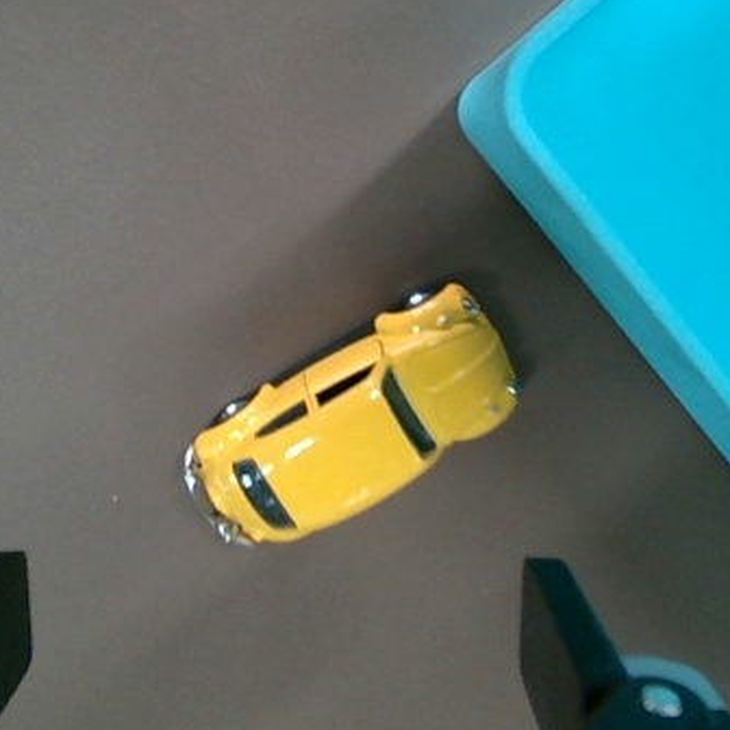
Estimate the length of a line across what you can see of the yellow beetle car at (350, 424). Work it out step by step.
True span ≈ 4.8 cm
Endpoints: (312, 359), (392, 493)
Span in pixels = √((392 - 312)² + (493 - 359)²) = 156 px
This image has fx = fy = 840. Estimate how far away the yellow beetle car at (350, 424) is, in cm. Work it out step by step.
Depth = focal length · true span / span in pixels = 840 · 4.8 / 156 = 25.8 cm
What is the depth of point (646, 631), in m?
0.298
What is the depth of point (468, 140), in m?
0.269
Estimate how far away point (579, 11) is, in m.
0.177
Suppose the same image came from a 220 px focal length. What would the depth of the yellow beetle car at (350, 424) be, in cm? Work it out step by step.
Depth = focal length · true span / span in pixels = 220 · 4.8 / 156 = 6.8 cm
